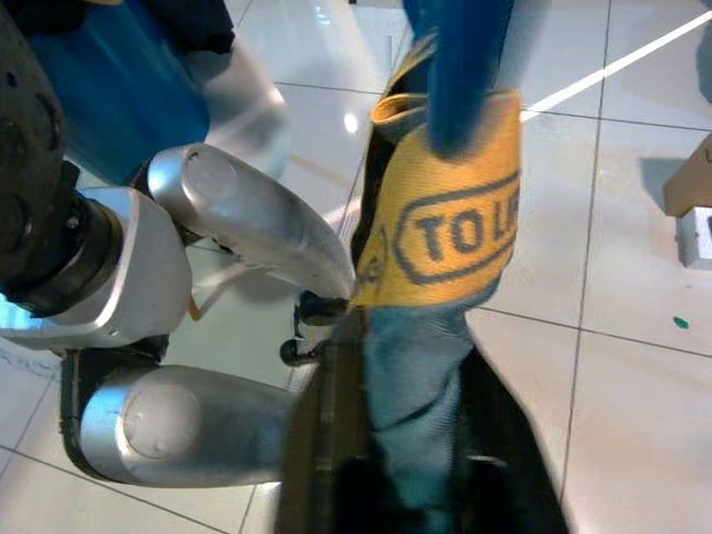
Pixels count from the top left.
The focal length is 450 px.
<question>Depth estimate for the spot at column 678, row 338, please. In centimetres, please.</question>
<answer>Roughly 86.6 cm</answer>
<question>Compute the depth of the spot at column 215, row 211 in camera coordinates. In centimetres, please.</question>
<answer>Roughly 39.8 cm</answer>
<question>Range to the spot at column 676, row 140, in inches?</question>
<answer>Roughly 40.2 in</answer>
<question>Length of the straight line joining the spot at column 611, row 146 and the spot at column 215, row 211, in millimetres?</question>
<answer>Roughly 996 mm</answer>
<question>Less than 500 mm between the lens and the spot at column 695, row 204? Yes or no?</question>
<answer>No</answer>
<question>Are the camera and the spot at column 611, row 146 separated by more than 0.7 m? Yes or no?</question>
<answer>Yes</answer>
